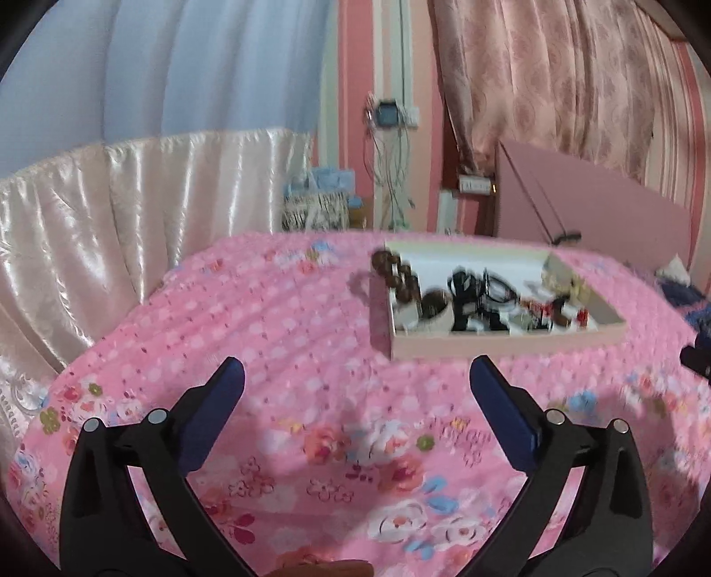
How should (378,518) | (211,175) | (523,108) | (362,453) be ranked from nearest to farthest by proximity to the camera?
1. (378,518)
2. (362,453)
3. (211,175)
4. (523,108)

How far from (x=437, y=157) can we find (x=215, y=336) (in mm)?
1099

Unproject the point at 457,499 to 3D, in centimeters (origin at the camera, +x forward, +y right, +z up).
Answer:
(12.8, 6.7, -13.9)

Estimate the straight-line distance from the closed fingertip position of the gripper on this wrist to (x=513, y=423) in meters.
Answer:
0.081

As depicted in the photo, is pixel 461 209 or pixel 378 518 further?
pixel 461 209

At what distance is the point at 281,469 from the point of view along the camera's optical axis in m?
0.152

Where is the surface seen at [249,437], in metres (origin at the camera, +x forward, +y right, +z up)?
(0.171, -0.079, -0.115)

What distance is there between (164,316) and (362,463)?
0.921 ft

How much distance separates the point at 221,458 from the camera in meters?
0.151

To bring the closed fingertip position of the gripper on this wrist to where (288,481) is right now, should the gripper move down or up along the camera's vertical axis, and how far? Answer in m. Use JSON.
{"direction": "down", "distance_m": 0.097}

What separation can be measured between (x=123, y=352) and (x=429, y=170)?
1.171 meters

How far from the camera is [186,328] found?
25.6cm

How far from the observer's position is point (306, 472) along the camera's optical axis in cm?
15.1

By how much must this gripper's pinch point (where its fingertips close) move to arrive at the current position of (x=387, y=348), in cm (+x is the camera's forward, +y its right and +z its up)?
(13.8, 3.3, -3.0)

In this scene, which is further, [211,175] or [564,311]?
[211,175]

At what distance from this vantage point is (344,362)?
250mm

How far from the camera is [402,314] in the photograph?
11.66 inches

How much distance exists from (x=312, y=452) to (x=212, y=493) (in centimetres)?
8.1

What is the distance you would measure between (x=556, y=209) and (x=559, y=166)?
8.11 inches

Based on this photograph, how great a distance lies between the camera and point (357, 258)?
1.488 feet

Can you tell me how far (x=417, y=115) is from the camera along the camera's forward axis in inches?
37.65

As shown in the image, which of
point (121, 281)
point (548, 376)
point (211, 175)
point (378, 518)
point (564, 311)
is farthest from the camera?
point (211, 175)

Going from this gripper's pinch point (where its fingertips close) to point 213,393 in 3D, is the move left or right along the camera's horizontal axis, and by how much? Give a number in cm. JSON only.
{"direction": "left", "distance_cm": 4.8}

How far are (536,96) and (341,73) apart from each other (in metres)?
0.865

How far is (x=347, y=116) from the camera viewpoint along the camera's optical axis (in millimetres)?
998

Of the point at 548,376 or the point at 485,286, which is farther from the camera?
the point at 485,286

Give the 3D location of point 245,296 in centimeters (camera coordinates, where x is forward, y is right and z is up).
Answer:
(33.4, -14.1, -1.7)
